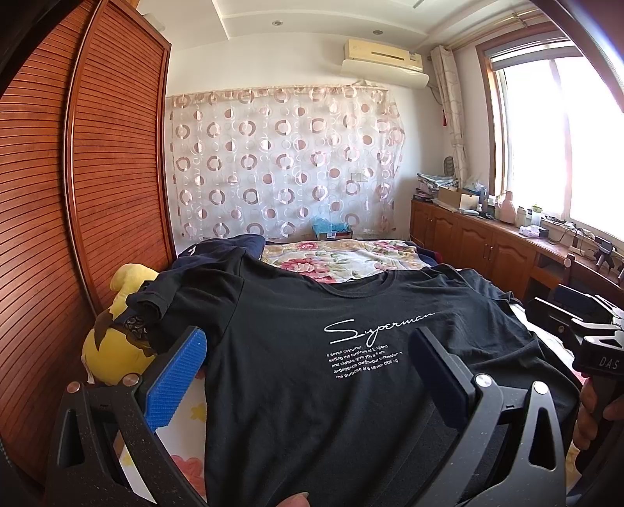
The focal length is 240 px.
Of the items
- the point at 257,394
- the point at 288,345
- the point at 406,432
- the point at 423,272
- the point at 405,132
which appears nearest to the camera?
the point at 406,432

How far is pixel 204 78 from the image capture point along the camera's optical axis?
159.0 centimetres

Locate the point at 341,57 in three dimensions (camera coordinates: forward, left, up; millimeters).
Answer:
(1628, -328, 1932)

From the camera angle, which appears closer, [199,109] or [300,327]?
[300,327]

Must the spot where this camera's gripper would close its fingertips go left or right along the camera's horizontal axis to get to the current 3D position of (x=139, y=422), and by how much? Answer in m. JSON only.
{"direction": "left", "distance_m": 0.048}

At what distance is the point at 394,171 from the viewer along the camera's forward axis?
80.31 inches

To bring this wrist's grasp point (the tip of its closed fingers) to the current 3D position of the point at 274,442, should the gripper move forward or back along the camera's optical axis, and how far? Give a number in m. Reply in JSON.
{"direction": "forward", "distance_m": 0.050}

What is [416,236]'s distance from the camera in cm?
217.0

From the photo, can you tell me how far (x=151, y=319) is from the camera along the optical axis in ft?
0.895

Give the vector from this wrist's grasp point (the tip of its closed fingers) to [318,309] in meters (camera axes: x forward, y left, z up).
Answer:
(0.268, -0.021, -0.042)

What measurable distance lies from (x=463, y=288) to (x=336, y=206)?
1813mm

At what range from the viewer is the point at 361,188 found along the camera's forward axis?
2.094 metres

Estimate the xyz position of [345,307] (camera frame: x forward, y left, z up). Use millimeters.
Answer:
(410, -69, -78)

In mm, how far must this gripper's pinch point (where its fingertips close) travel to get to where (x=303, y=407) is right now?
152

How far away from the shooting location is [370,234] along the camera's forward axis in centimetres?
223.1

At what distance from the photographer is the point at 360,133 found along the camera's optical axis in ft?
6.300

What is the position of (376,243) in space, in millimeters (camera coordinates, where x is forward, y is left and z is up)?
(1555, -466, 129)

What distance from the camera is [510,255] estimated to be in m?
1.053

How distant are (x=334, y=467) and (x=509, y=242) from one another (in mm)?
1524

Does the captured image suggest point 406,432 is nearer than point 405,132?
Yes

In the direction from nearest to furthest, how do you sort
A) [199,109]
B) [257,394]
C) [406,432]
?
[406,432] < [257,394] < [199,109]

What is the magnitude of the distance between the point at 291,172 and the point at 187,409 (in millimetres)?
2035

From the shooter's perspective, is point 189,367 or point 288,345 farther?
point 288,345

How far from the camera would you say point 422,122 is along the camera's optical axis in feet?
6.247

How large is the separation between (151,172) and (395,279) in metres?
1.207

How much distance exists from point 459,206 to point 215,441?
1.949 metres

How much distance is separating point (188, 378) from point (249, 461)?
144 mm
